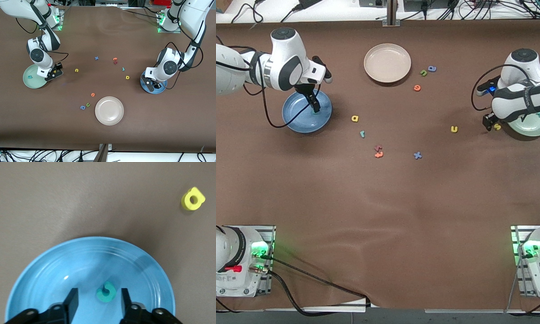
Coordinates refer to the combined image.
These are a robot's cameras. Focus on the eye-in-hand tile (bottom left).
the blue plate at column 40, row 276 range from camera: 16 cm
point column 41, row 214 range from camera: 16 cm
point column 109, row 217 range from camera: 17 cm
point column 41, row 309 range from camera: 17 cm
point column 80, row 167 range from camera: 16 cm
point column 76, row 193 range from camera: 16 cm
